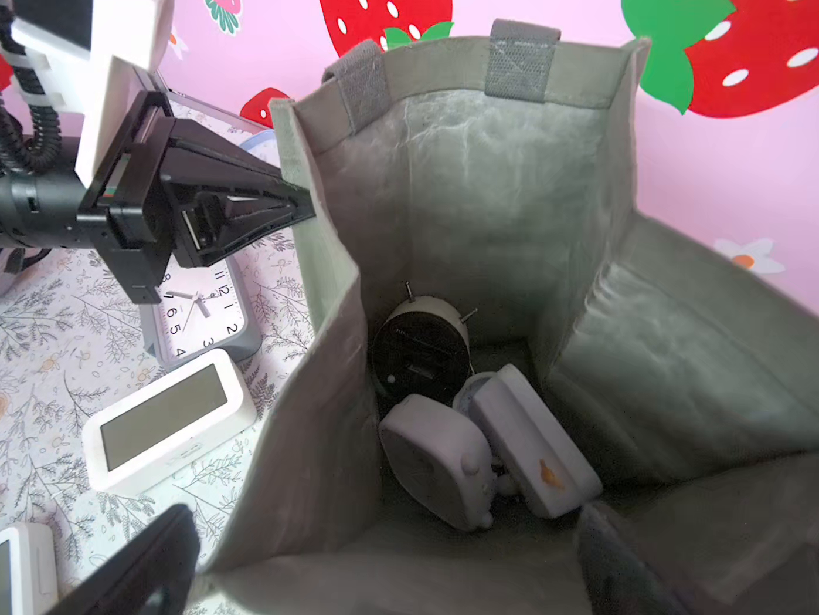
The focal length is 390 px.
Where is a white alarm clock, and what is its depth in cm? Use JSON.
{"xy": [192, 408], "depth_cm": 36.6}
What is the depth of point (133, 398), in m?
0.374
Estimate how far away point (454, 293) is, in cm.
37.8
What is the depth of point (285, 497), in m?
0.140
